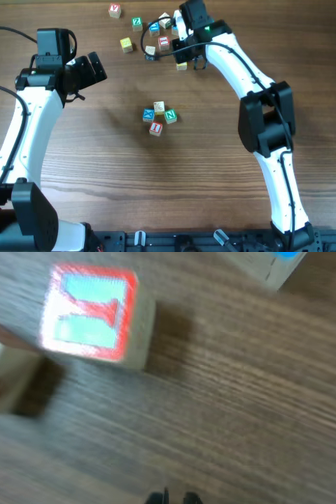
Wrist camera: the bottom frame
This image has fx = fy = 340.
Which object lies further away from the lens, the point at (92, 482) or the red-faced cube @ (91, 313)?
That would be the point at (92, 482).

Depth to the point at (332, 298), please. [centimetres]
The camera is 12.7 cm from the point at (332, 298).

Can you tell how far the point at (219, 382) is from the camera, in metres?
It's about 0.132 m away.

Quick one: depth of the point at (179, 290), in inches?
That's 5.4 in.

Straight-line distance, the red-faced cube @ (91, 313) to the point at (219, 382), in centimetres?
Around 5.5 cm, point to point.

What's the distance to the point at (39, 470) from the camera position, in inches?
Around 5.6 in.

